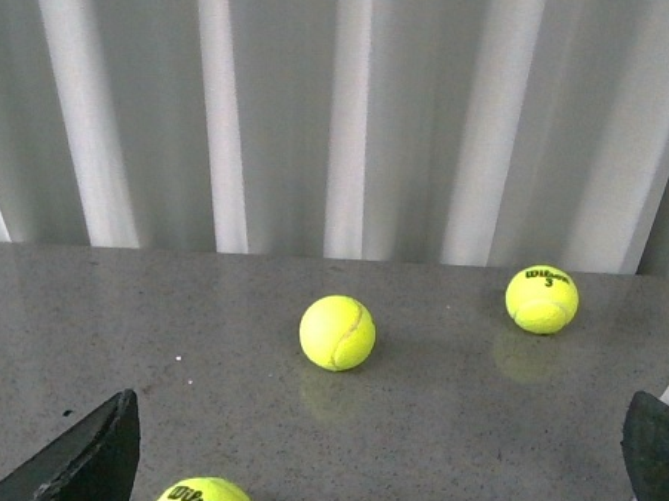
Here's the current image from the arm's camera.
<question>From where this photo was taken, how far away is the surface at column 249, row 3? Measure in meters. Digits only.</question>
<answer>0.59</answer>
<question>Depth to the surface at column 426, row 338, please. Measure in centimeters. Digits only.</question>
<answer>59</answer>
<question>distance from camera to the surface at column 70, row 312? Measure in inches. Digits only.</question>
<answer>23</answer>
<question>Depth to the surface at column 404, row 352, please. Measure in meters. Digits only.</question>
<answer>0.57</answer>
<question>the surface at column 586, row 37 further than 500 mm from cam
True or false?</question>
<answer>true</answer>
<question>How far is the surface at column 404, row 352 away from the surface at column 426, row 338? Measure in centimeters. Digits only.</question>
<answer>4</answer>
